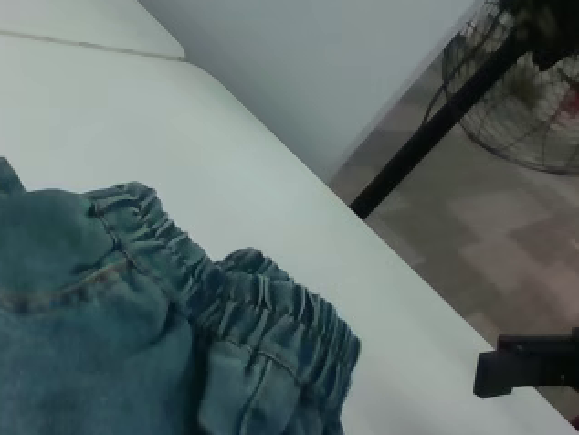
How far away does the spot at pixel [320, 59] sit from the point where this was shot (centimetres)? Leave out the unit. 94.8
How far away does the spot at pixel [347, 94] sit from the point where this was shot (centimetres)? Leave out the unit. 94.4
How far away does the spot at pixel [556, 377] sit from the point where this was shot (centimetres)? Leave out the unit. 58.2
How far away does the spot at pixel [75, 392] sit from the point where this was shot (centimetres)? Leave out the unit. 41.9
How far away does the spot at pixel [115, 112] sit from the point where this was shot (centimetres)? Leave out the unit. 70.6
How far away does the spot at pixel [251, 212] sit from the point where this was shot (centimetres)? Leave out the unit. 72.8
